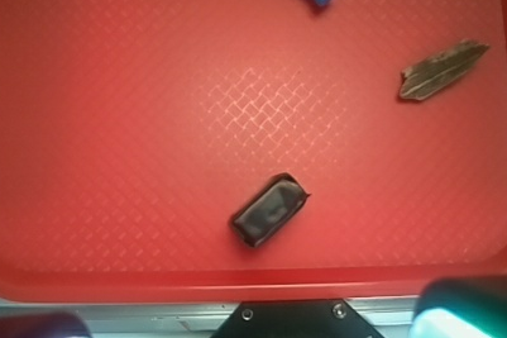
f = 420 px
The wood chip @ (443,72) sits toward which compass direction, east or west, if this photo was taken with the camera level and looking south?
West.
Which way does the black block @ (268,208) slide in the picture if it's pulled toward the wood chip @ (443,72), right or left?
Right.
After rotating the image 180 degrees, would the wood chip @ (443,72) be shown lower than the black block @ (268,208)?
Yes.
